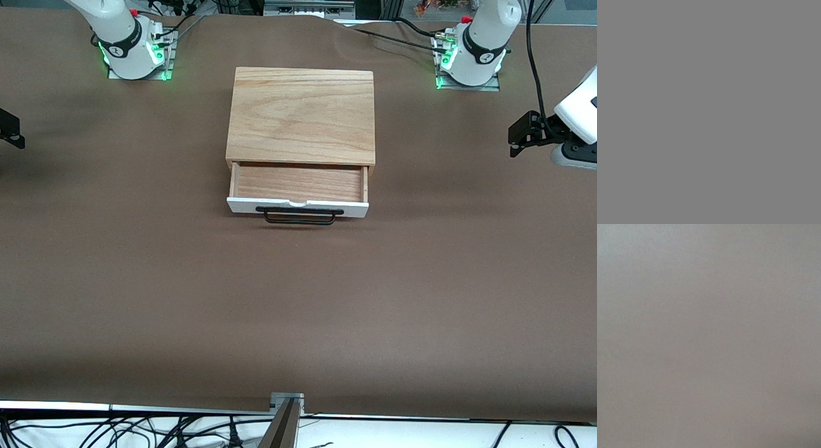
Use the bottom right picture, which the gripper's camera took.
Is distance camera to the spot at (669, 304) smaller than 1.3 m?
Yes
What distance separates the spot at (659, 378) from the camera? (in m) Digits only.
0.595
